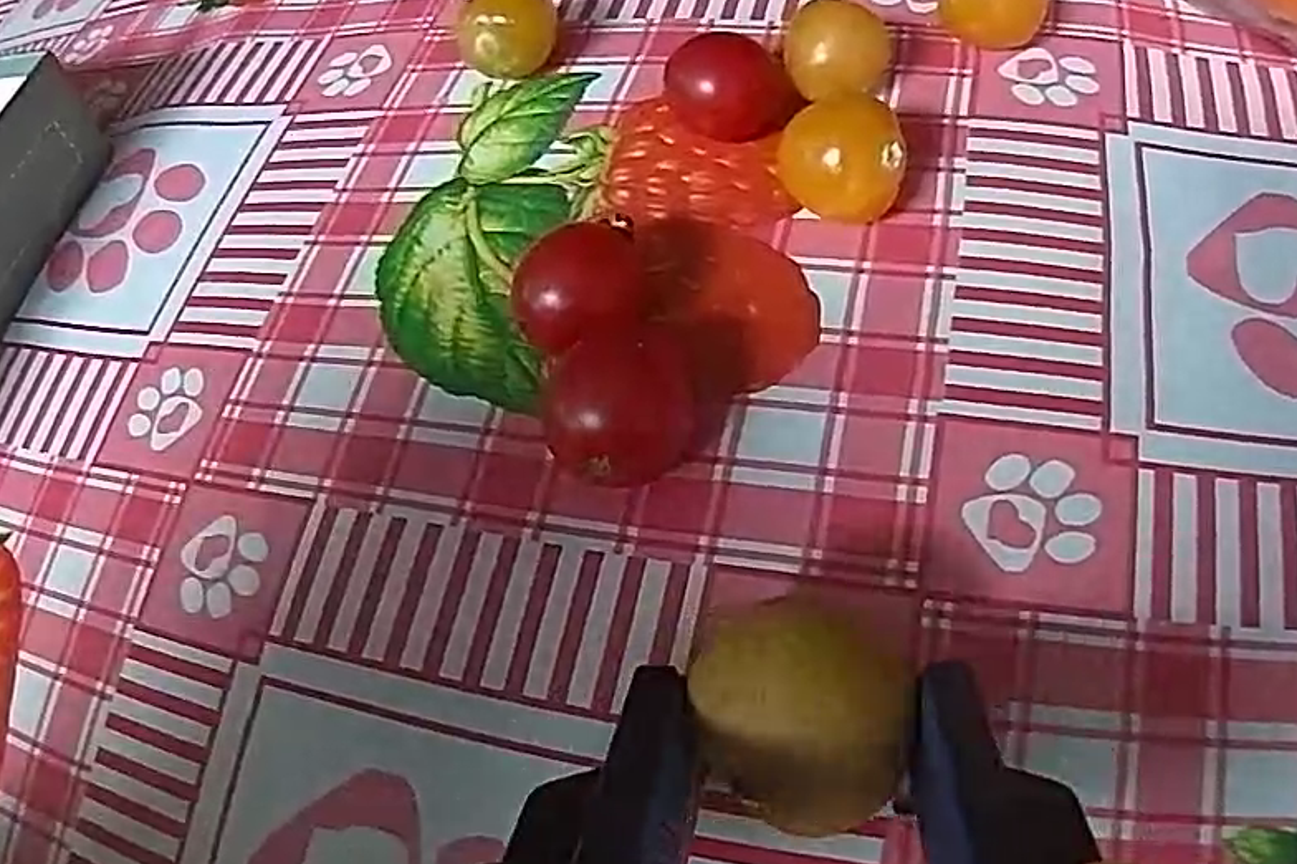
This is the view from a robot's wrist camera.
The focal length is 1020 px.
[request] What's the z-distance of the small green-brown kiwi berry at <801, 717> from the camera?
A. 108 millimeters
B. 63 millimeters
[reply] A
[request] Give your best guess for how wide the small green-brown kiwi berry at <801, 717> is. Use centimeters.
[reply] 2.5 centimeters
